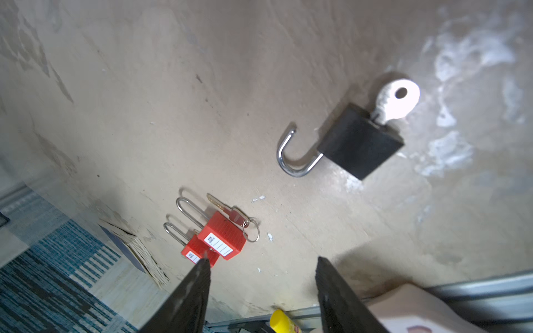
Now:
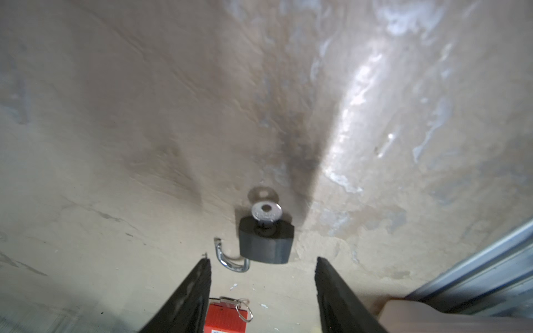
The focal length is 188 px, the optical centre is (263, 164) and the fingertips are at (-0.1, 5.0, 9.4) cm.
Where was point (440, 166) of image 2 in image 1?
out of view
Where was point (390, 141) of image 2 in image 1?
out of view
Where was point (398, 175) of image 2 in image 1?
out of view
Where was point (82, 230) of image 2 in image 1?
[151, 49]
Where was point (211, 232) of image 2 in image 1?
[293, 113]
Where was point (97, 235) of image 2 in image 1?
[162, 65]
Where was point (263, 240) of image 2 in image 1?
[372, 130]
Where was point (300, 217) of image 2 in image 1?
[414, 133]
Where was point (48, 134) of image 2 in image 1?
out of view
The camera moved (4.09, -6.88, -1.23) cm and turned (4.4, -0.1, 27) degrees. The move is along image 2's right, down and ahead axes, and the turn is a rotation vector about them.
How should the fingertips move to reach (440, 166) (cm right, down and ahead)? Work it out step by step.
Same point in image 1: out of view, so can't triangulate
Estimated depth ≈ 8.0 cm
Right of the camera = (x - centre x) * depth / focal length = (440 - 263) * 8.0 / 188 = 7.5 cm
Down from the camera = (y - centre y) * depth / focal length = (166 - 164) * 8.0 / 188 = 0.1 cm
Offset = (right, down, depth) - fingertips = (7.5, 0.1, 8.0) - (-0.1, 5.0, 9.4) = (7.6, -4.9, -1.4) cm
Between the fingers? no
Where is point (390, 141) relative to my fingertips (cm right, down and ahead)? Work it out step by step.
Same point in image 1: out of view, so can't triangulate
Estimated depth ≈ 7.5 cm
Right of the camera = (x - centre x) * depth / focal length = (390 - 263) * 7.5 / 188 = 5.1 cm
Down from the camera = (y - centre y) * depth / focal length = (141 - 164) * 7.5 / 188 = -0.9 cm
Offset = (right, down, depth) - fingertips = (5.1, -0.9, 7.5) - (-0.1, 5.0, 9.4) = (5.2, -5.9, -1.9) cm
Between the fingers? no
